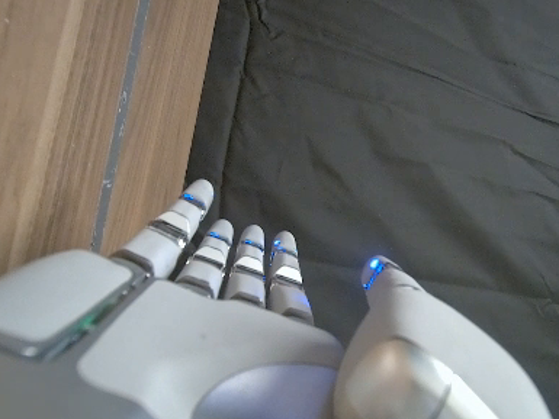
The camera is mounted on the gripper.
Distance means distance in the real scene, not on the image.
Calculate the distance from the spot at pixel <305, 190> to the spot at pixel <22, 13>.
43.6 cm.
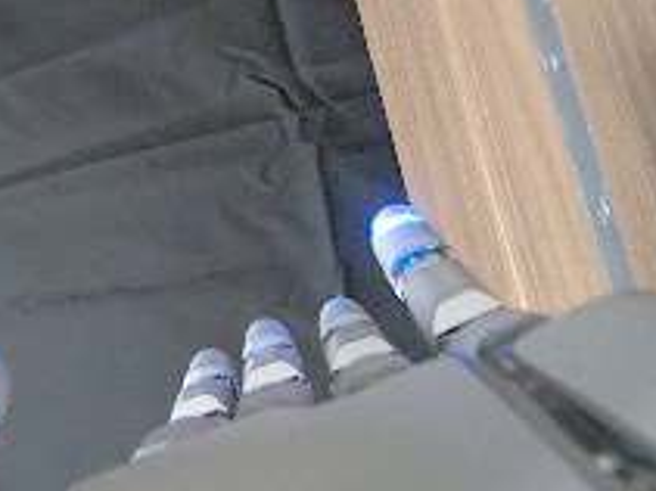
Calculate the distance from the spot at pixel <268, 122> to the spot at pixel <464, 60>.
23.3 cm.
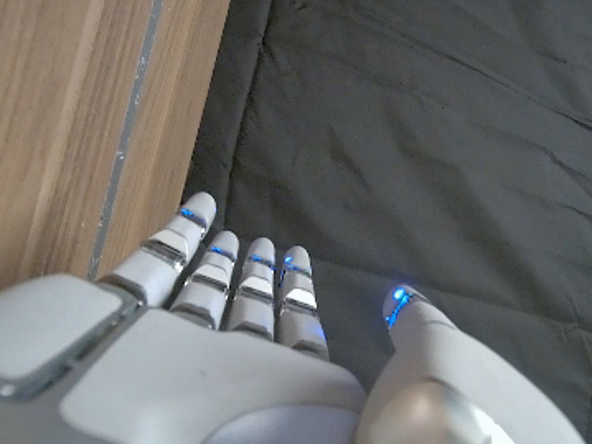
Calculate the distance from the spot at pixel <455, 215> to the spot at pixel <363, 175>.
17.6 cm.
